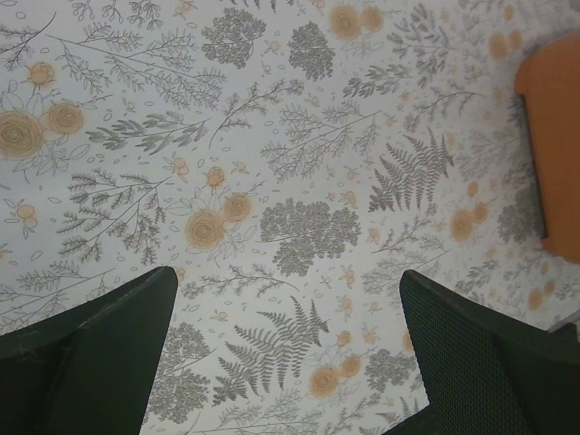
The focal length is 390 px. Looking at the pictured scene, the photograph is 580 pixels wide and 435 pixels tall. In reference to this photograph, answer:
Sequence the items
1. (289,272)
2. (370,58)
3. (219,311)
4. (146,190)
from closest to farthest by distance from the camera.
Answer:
(146,190), (219,311), (289,272), (370,58)

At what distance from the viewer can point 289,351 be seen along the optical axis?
0.451 meters

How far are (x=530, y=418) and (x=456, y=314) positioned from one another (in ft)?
0.106

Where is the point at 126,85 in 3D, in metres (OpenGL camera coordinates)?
(-0.151, 0.122, -0.364)

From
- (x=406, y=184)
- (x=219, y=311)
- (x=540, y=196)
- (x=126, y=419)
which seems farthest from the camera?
(x=540, y=196)

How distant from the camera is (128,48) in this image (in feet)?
1.190

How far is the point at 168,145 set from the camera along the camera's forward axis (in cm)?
38.2

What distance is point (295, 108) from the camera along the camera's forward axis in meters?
0.439

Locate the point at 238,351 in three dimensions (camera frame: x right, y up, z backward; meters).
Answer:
(-0.056, -0.146, -0.424)

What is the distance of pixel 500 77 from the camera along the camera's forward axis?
577 millimetres

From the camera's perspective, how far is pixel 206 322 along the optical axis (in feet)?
1.335

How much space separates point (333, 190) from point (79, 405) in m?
0.401

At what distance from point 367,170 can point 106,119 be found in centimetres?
29.3

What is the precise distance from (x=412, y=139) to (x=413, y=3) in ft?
0.559

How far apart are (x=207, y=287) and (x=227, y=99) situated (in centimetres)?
19.5

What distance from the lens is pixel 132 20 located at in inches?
14.31

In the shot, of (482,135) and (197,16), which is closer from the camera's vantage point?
(197,16)

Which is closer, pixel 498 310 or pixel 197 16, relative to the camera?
pixel 197 16

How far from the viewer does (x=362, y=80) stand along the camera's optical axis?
18.69 inches

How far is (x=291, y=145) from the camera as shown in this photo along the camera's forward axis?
43.8cm

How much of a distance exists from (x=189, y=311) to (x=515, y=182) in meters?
0.518

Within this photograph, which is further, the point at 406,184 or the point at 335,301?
the point at 406,184

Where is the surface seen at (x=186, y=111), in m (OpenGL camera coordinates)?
(-0.102, 0.104, -0.388)
